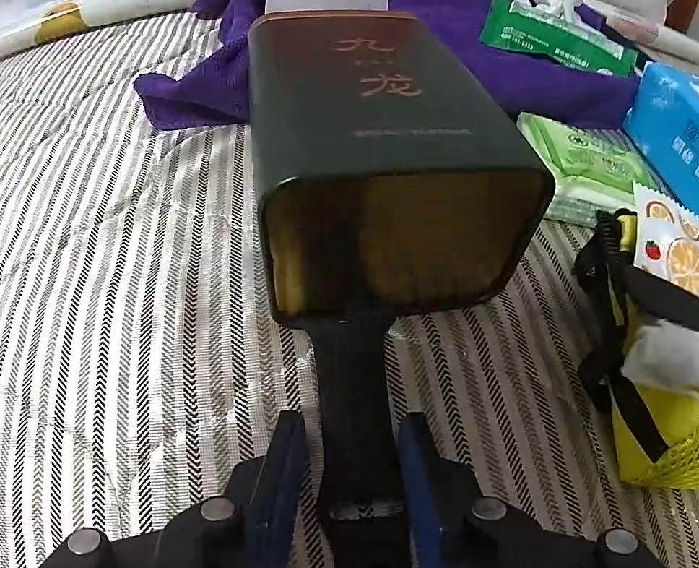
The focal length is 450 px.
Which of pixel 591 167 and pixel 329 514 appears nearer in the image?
pixel 329 514

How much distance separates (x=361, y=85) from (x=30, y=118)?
24.6cm

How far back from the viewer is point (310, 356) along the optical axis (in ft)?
0.456

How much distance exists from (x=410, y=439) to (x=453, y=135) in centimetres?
7.8

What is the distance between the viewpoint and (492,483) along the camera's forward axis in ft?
0.386

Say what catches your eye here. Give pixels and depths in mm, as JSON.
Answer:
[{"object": "striped mattress", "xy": [33, 281], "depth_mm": 150}, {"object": "black strap", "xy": [354, 389], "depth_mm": 128}, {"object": "dark green tin", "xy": [387, 115], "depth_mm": 112}]

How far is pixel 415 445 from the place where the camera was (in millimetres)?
101

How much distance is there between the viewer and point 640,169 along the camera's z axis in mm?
186

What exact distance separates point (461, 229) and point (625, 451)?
89mm

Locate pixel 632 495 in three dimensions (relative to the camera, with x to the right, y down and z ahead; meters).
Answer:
(0.096, 0.069, 0.114)

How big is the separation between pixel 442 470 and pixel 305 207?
0.067 meters

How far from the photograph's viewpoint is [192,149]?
20.0 centimetres

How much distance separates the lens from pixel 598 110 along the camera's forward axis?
0.761 feet

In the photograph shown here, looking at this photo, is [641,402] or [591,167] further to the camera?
[591,167]

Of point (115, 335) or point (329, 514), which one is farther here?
point (115, 335)

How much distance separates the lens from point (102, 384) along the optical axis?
0.416 feet

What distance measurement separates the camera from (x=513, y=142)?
0.366ft

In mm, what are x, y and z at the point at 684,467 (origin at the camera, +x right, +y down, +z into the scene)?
(108, 56, 103)
